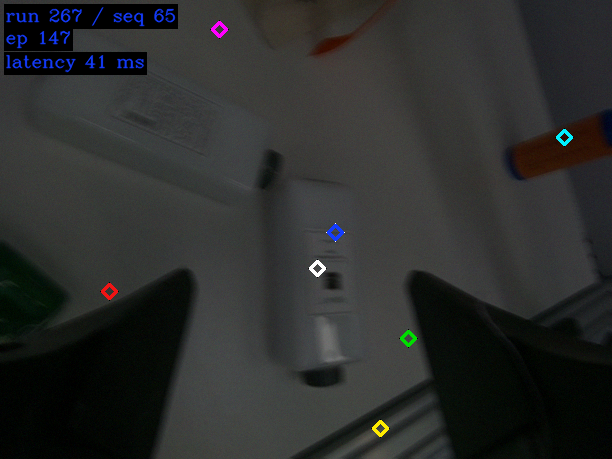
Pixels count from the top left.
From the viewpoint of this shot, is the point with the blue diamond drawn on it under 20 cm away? No.
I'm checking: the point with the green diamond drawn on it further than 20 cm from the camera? Yes.
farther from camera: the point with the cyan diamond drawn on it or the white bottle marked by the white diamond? Ranking the point with the cyan diamond drawn on it and the white bottle marked by the white diamond by depth, the farther comes out as the point with the cyan diamond drawn on it.
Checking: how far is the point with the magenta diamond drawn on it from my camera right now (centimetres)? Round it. From the lens, the point with the magenta diamond drawn on it is about 36 cm away.
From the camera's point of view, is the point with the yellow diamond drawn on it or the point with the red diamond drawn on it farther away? Of the two, the point with the red diamond drawn on it and the point with the yellow diamond drawn on it, the farther is the point with the yellow diamond drawn on it.
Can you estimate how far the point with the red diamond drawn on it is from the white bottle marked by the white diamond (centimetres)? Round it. A straight line from the white bottle marked by the white diamond to the point with the red diamond drawn on it would be 16 cm long.
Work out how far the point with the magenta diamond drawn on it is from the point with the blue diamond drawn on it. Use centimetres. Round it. The estimated distance from the point with the blue diamond drawn on it to the point with the magenta diamond drawn on it is 23 cm.
